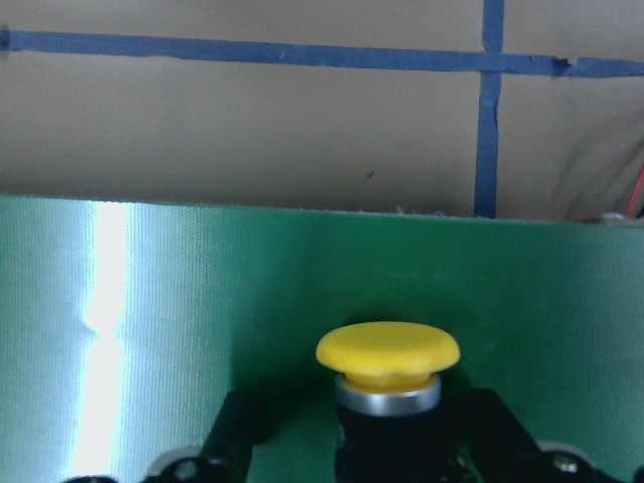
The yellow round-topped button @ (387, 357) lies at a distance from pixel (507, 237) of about 6 centimeters.
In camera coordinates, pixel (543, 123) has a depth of 22 centimeters.
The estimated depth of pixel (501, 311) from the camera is 15 centimeters.
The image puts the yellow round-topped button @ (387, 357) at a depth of 12 centimeters.
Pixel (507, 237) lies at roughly 15 centimeters from the camera.
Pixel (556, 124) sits 22 centimeters from the camera.
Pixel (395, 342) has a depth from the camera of 13 centimeters.
